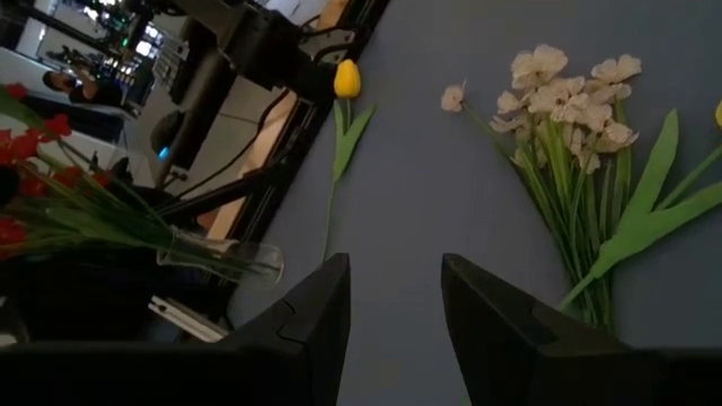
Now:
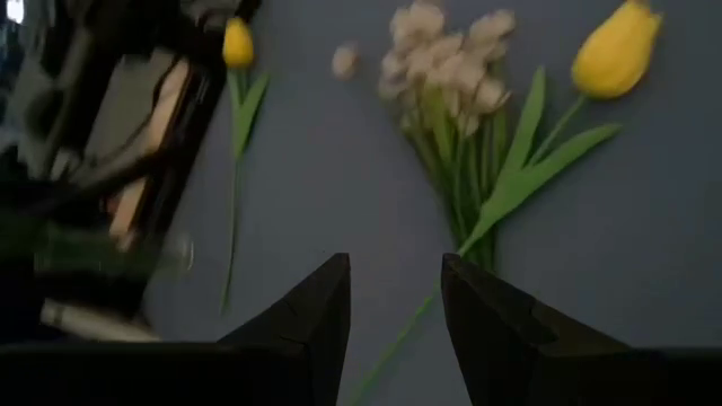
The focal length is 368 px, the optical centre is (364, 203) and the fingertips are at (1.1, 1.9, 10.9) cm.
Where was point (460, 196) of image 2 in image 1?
[576, 235]
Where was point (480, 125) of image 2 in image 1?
[601, 165]
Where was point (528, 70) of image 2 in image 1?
[654, 116]
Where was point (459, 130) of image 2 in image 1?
[580, 166]
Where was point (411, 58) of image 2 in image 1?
[528, 97]
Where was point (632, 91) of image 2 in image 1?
out of view
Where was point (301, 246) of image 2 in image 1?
[395, 270]
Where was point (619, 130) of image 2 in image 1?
out of view
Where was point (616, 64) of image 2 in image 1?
out of view
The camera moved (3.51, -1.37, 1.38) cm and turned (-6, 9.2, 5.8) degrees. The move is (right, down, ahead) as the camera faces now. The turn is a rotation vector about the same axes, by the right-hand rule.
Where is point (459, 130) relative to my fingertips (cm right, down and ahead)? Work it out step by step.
In image 1: (580, 166)
Lens distortion: small
Corrected for the turn = (580, 166) rotated by (6, -9.2, -5.8) degrees = (504, 113)
Parallax in x = 504 - 459 = 45 px
Pixels from centre = 504 - 364 = 140 px
Depth = (focal length · move right - pixels from centre · move ahead) / parallax = (368 · 3.51 - 140 · 1.38) / 45 = (1291.68 - 193.2) / 45 = 1098.48 / 45 = 24.4 cm
Right of the camera = (x - centre x) · depth / focal length = (459 - 364) · 24.4 / 368 = 6.3 cm
Down from the camera = (y - centre y) · depth / focal length = (130 - 203) · 24.4 / 368 = -4.8 cm
Offset = (right, down, depth) - fingertips = (6.3, -4.8, 24.4) - (1.1, 1.9, 10.9) = (5.2, -6.7, 13.5) cm
If I closed now, would that point be between the fingertips? no
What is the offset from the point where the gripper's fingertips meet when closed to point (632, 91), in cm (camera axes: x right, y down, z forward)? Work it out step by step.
In image 1: out of view, so can't triangulate
Depth by eye ≈ 20.9 cm
Right of the camera ≈ 15.4 cm
Down from the camera ≈ -6.4 cm
Offset = (right, down, depth) - fingertips = (15.4, -6.4, 20.9) - (1.1, 1.9, 10.9) = (14.3, -8.3, 10.0) cm
If I closed now, would that point be between the fingertips? no
